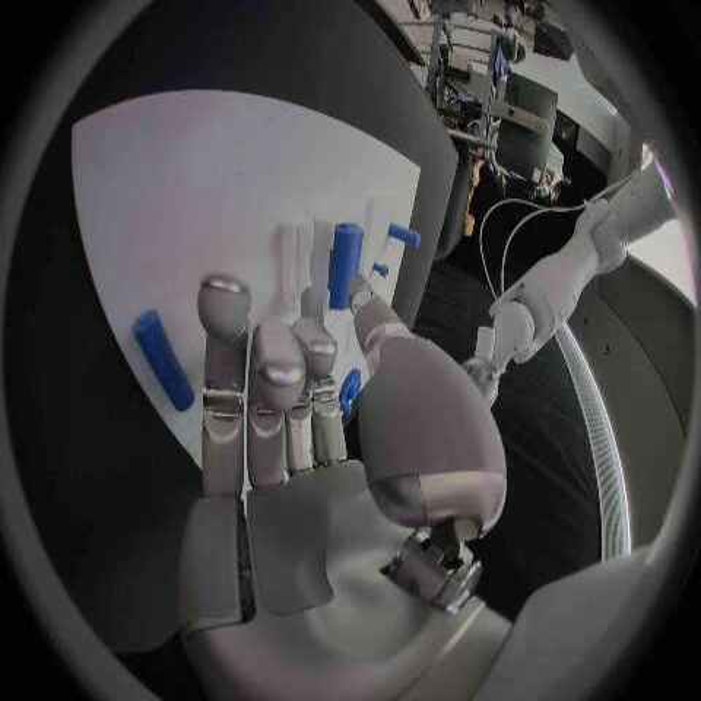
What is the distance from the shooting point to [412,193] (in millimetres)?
268

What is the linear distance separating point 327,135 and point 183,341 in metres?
0.145

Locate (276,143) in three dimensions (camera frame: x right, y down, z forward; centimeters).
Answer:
(-3.9, -9.6, 8.6)

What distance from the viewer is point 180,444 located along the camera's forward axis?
0.351ft

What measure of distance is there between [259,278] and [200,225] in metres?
0.050

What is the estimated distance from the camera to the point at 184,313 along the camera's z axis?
3.41 inches

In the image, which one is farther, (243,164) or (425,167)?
(425,167)

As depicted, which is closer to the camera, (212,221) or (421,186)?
(212,221)

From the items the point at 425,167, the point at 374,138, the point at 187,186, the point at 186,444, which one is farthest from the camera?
the point at 425,167

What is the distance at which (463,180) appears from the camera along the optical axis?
3.303ft

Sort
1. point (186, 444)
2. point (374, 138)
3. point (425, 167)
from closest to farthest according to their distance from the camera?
point (186, 444) → point (374, 138) → point (425, 167)

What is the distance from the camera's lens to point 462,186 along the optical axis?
40.62 inches

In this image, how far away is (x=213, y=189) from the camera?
73 mm

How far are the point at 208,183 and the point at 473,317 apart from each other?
2.254m

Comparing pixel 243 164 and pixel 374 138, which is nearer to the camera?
pixel 243 164

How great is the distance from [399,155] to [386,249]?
4.02 inches

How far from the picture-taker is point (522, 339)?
24.7cm

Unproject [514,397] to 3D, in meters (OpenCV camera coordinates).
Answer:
(1.258, 0.287, 1.122)

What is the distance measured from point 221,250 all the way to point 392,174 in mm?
205

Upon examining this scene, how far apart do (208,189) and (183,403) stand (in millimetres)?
91

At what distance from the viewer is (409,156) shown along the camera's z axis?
22.2 centimetres

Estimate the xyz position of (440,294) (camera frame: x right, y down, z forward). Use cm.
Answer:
(106.2, -49.4, 201.0)

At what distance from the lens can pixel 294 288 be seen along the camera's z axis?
15.3 cm
